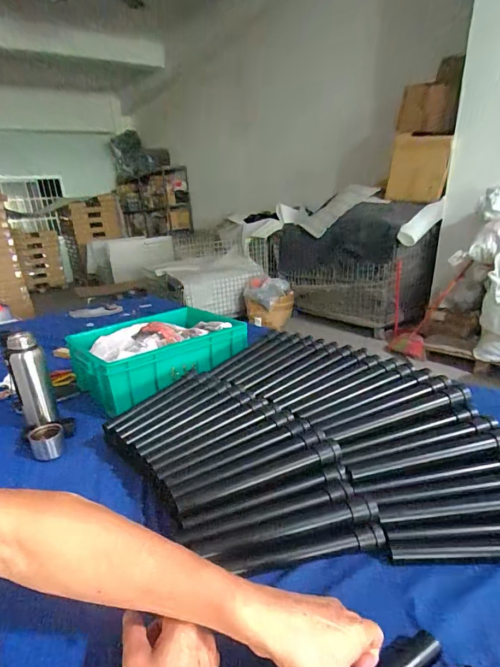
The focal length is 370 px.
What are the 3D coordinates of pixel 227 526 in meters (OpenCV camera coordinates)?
(-0.030, 0.253, 0.447)

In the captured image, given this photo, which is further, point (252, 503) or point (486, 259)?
point (486, 259)

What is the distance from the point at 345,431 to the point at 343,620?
1.009 ft

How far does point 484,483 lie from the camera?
0.51 metres

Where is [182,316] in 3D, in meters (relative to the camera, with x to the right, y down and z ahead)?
(-0.210, -0.040, 1.119)

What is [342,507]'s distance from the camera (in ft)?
1.53

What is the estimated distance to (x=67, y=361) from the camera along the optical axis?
1169 millimetres

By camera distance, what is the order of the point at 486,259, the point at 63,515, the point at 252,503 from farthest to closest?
the point at 486,259, the point at 252,503, the point at 63,515

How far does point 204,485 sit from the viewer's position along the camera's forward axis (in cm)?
49.2

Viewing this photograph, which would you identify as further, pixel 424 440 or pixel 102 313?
pixel 102 313

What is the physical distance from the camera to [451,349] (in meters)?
2.49

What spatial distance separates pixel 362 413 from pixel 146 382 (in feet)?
1.57

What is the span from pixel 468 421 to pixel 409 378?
119 mm

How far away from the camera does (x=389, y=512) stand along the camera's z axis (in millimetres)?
469

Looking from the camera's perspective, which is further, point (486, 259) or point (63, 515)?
point (486, 259)

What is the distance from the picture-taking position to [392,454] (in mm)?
546

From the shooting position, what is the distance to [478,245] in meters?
2.49

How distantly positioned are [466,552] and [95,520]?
0.43 meters

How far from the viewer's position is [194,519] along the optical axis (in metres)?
0.46

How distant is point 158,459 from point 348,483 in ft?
0.94

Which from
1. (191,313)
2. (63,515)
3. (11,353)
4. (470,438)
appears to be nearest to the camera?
(63,515)

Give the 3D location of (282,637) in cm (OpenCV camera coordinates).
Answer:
(2.6, 24.1, 26.5)

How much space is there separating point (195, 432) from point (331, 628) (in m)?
0.38
